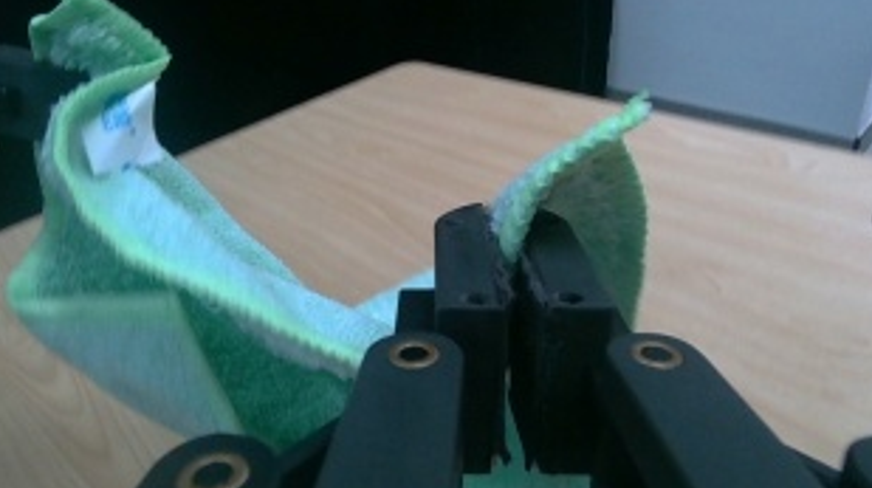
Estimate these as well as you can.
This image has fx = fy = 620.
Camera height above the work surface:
233mm
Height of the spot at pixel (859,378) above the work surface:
0mm
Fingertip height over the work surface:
168mm
